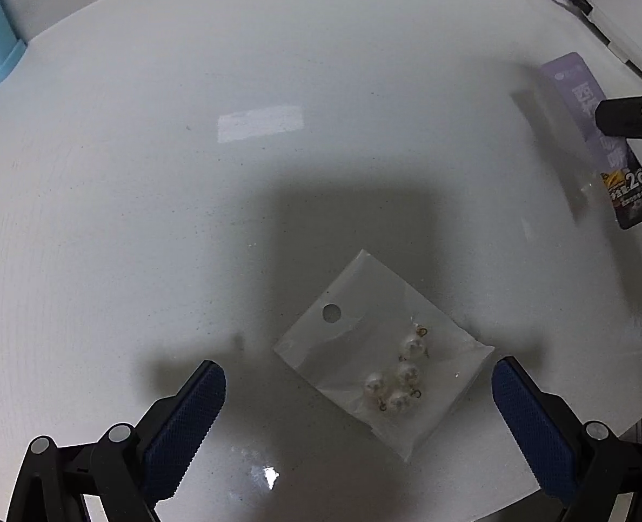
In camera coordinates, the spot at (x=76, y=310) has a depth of 5.6 inches.
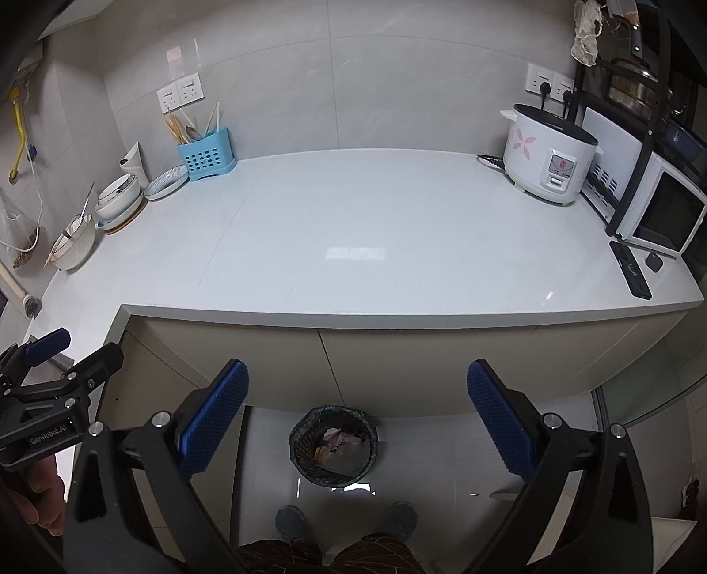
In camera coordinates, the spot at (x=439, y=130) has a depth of 25.5 inches.
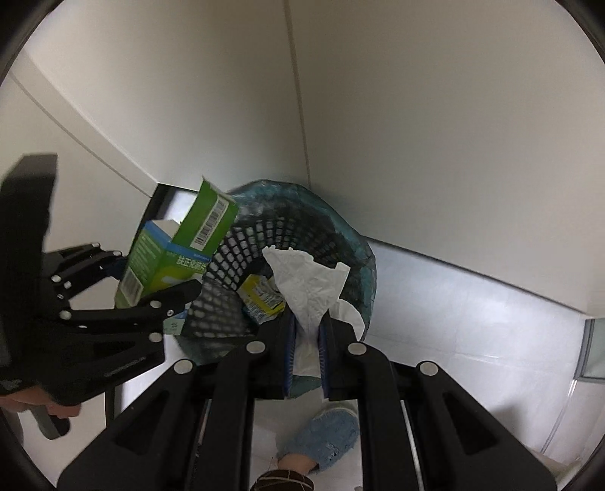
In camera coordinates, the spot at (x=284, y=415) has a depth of 17.8 inches.
